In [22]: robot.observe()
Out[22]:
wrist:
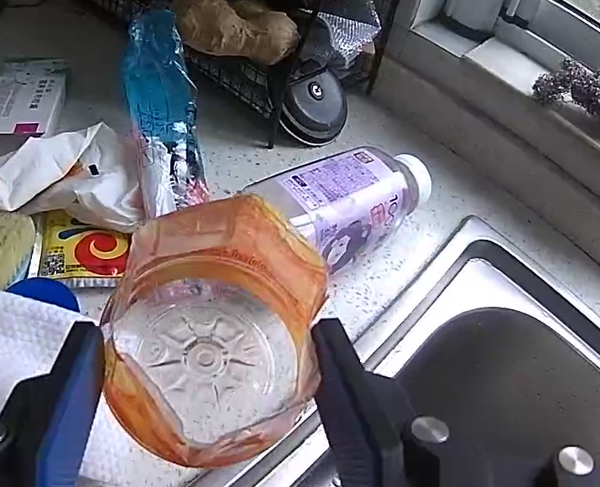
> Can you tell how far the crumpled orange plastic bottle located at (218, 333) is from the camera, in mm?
105
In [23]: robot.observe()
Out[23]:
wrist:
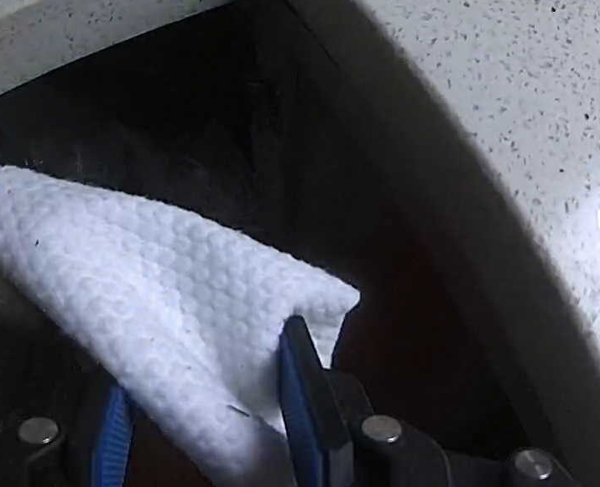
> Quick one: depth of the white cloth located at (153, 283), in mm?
104
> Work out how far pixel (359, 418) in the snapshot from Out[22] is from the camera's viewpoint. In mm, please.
85
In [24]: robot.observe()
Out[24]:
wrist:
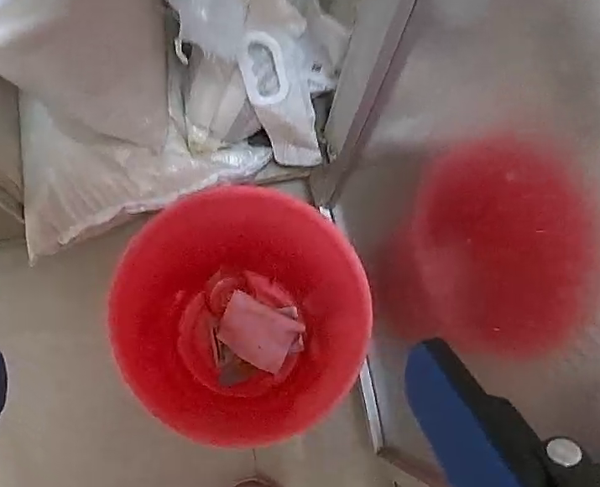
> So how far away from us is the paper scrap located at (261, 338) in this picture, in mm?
555
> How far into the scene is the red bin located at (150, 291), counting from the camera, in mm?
457
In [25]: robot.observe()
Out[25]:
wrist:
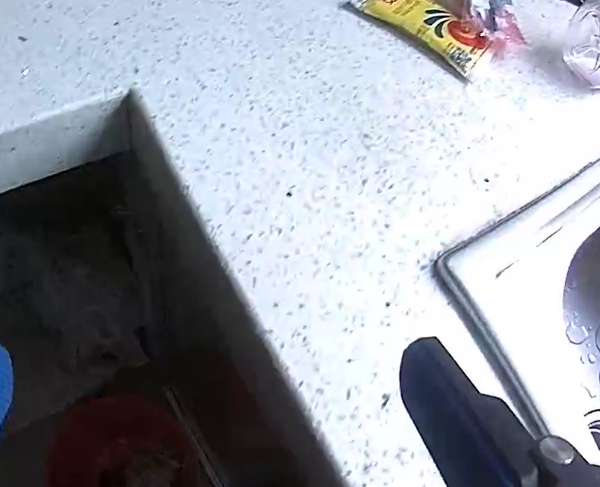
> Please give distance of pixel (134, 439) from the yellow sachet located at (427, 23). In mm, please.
729
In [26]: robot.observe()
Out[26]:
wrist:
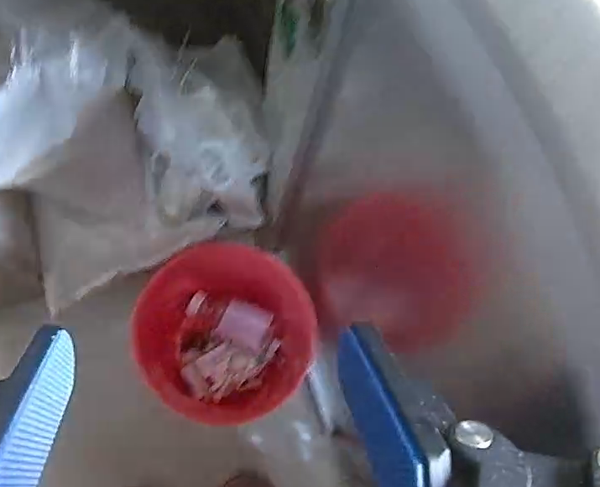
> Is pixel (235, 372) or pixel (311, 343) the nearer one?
pixel (311, 343)
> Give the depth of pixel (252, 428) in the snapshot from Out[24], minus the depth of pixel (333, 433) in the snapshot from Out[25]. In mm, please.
234
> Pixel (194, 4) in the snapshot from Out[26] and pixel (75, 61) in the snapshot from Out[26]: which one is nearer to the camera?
pixel (75, 61) in the snapshot from Out[26]
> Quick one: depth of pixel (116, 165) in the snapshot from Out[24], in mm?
501
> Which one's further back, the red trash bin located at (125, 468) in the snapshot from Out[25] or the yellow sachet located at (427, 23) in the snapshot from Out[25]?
red trash bin
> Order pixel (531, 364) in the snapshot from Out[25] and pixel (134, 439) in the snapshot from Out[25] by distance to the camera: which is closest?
pixel (531, 364) in the snapshot from Out[25]
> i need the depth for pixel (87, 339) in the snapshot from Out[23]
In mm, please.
93
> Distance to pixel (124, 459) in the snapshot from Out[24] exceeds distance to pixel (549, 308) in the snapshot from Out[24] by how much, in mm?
370
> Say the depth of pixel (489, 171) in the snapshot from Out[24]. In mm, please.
236
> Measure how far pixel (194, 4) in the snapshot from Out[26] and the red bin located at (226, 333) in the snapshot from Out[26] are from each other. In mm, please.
446
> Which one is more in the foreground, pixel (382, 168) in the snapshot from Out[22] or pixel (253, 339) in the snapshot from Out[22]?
pixel (253, 339) in the snapshot from Out[22]
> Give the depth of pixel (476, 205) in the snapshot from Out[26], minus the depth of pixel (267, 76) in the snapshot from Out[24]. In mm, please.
-237
